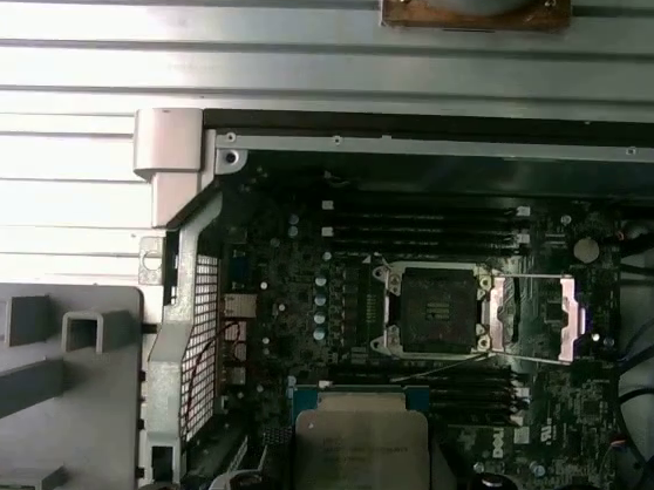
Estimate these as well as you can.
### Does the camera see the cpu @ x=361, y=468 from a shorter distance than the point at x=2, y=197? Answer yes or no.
Yes.

